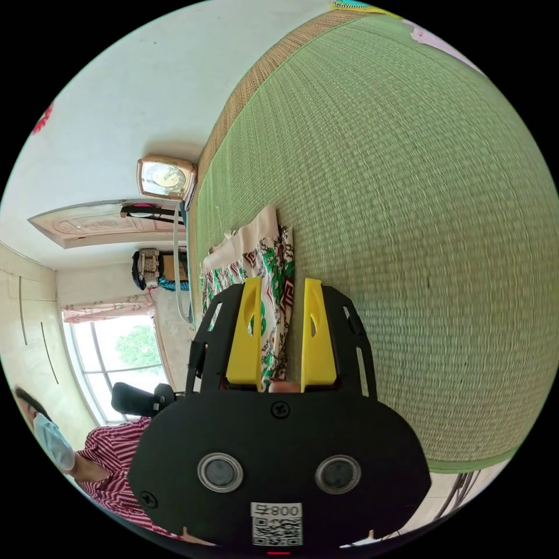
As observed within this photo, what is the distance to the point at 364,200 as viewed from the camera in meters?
0.150

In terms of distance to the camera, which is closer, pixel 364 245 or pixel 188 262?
pixel 364 245

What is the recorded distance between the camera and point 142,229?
5.467 feet

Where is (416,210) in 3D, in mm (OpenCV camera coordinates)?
(121, -66, 110)

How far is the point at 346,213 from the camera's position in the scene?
169 millimetres

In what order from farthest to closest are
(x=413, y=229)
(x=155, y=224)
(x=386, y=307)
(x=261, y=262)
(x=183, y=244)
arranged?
(x=183, y=244) → (x=155, y=224) → (x=261, y=262) → (x=386, y=307) → (x=413, y=229)

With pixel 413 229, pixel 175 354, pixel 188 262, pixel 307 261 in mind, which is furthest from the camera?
pixel 175 354

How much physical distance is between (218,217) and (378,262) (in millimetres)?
546

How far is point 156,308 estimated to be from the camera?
2.791 meters

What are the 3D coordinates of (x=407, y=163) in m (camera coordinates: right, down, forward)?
(0.121, -0.117, 0.105)

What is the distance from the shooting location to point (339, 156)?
0.531ft

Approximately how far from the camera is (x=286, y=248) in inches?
9.53

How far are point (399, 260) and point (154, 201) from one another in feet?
5.529

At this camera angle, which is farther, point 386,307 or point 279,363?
point 279,363

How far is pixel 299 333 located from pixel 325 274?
98 mm

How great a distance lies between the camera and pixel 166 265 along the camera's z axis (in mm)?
2369

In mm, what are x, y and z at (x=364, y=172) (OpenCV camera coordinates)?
(90, -122, 143)

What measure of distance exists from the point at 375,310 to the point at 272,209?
21.9cm

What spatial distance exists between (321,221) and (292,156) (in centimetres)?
13.9

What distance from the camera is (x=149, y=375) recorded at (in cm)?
267.7

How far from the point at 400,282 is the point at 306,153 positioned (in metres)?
0.221

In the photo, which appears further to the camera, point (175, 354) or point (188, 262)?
point (175, 354)

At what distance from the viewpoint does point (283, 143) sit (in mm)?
237
